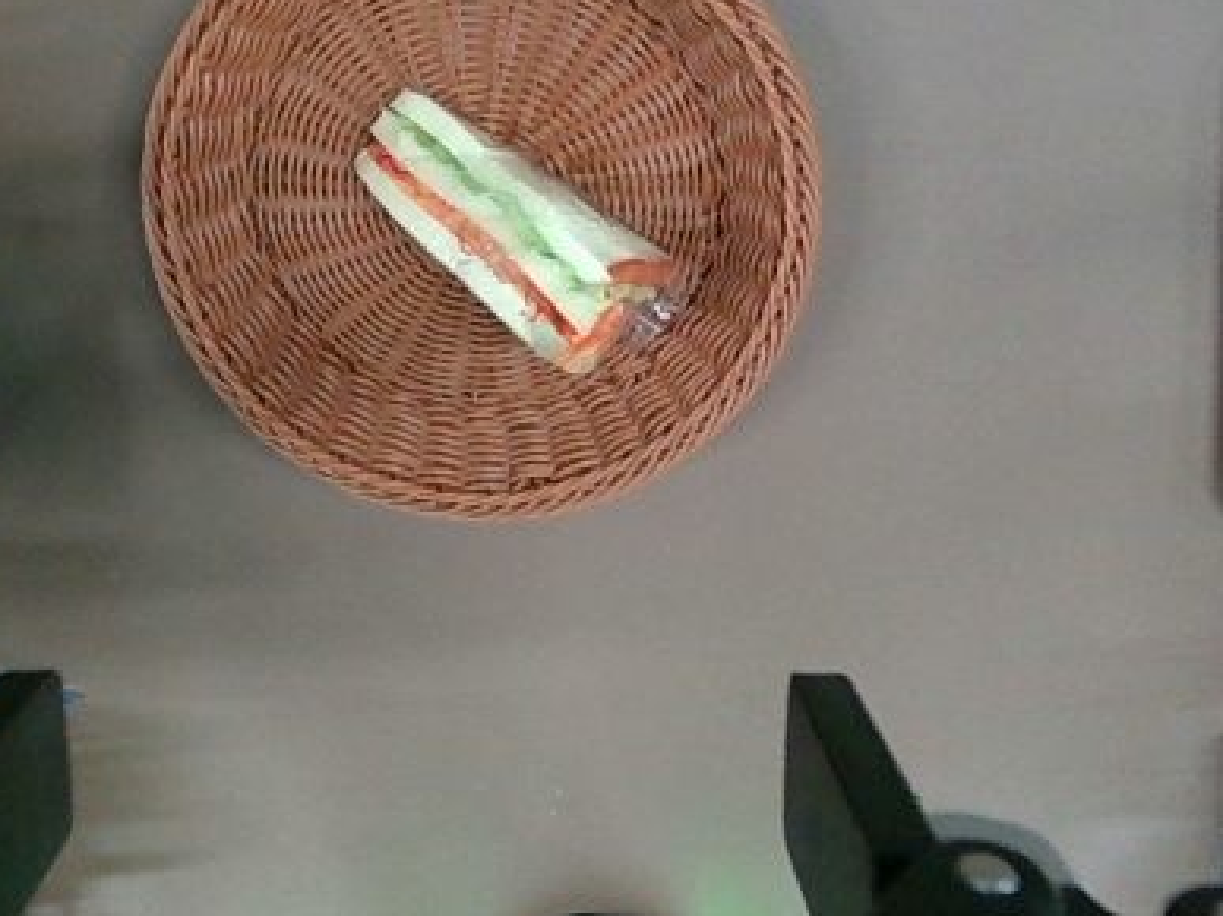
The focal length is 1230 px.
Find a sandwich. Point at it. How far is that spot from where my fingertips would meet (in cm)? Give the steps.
Where the fingertips would meet: pixel (435, 693), depth ≈ 16.3 cm
Sandwich: pixel (564, 276), depth ≈ 47.8 cm
Forward = object depth − fingertip depth = 47.8 − 16.3 = 31.5 cm
Right of the fingertips ≈ 2.7 cm
Down from the fingertips ≈ -6.2 cm
Total distance = √(forward² + right² + down²) = √(31.5² + 2.7² + (-6.2)²) = 32.2 cm
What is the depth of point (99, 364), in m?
0.618
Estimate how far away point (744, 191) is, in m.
0.550
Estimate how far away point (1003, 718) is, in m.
0.668
